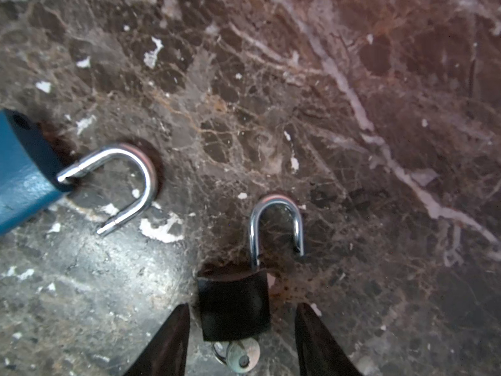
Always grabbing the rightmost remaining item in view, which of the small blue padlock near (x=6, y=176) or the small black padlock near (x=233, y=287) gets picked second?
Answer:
The small blue padlock.
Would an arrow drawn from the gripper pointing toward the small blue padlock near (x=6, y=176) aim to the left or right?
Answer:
Left.
